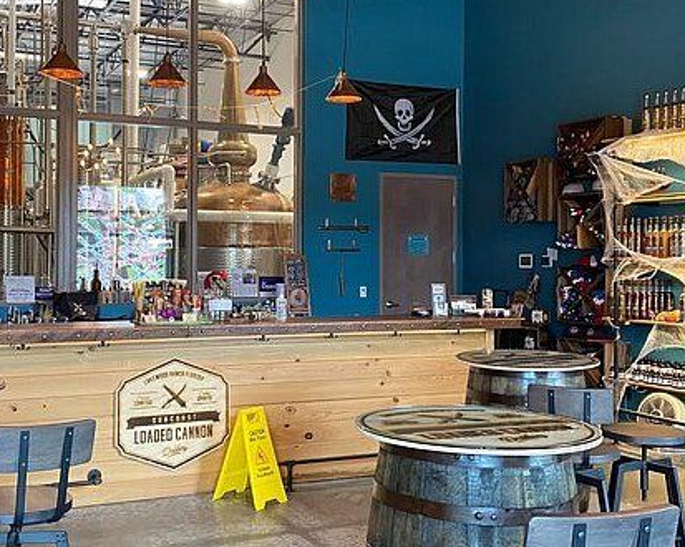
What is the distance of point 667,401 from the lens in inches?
282

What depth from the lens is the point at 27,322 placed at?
5.20m

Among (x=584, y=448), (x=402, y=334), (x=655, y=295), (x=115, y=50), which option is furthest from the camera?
(x=115, y=50)

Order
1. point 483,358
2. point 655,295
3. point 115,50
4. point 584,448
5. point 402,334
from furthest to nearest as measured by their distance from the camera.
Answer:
point 115,50, point 655,295, point 402,334, point 483,358, point 584,448

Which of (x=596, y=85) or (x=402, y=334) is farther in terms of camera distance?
(x=596, y=85)

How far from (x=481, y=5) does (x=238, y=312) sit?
5618mm

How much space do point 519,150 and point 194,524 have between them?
5933mm

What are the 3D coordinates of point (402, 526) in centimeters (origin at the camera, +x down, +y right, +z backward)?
(73, 17, -269)

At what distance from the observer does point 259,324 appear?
537cm

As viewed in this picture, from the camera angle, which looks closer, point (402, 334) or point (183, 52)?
point (402, 334)

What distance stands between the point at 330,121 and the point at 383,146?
2.15 ft

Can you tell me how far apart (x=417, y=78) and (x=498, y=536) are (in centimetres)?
799

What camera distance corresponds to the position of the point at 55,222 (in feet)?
27.4

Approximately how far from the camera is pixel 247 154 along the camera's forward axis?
9.17m

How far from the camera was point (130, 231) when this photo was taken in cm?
880

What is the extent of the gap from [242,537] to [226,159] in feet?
17.2

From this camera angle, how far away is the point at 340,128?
377 inches

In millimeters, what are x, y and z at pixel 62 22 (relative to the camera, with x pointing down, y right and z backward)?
(-2324, -2592, -8283)

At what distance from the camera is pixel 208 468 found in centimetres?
532

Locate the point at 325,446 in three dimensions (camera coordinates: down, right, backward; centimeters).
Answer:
(107, -10, -570)

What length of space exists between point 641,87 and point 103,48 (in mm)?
5072

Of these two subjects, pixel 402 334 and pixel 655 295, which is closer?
pixel 402 334

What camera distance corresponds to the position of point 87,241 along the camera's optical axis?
8542 millimetres
